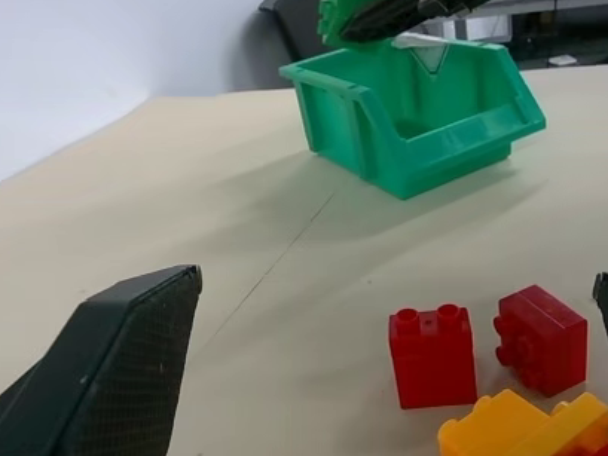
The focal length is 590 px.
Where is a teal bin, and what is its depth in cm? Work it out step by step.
Pixel: (412, 118)
Edges: (309, 146), (516, 67)
Span in the image = sqrt((516 - 309)^2 + (146 - 67)^2) = 222 px
Real span ≈ 18.7 cm
Distance = focal length * real span / span in the image = 590 * 18.7 / 222 = 49.7 cm
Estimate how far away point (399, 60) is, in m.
0.515
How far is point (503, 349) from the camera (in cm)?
25.7
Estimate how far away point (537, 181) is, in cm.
43.0
